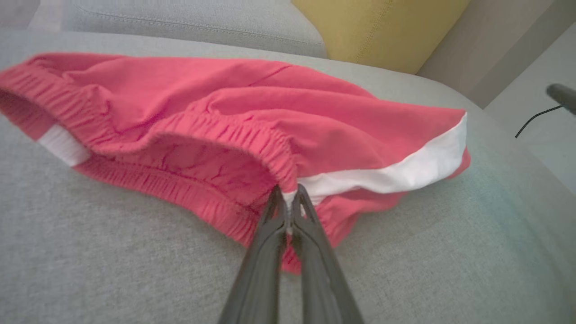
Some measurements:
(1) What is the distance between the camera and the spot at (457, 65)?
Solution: 24.9 inches
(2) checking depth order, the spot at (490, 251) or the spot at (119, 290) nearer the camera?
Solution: the spot at (119, 290)
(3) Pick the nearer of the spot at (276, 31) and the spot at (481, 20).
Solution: the spot at (276, 31)
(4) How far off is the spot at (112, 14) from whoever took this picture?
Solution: 13.5 inches
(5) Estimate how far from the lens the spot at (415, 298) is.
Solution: 5.8 inches
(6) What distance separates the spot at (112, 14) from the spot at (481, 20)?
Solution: 33.9 inches
